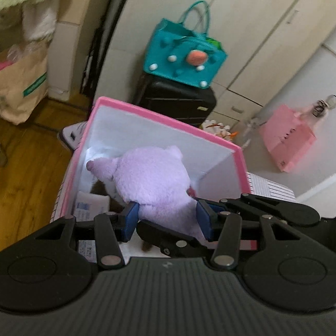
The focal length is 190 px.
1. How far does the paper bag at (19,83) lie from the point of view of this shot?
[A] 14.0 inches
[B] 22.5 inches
[B]
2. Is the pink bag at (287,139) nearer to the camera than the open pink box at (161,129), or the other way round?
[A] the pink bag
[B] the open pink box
[B]
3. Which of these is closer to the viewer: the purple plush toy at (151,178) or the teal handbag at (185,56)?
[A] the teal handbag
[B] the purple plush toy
[B]
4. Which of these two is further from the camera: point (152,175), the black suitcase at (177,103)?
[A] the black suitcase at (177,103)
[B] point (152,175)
[A]
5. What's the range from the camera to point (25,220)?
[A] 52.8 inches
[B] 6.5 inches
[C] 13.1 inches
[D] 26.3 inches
[D]
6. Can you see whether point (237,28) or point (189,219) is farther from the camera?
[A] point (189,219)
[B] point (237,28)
[B]
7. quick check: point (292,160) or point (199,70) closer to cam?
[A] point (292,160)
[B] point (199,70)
[B]
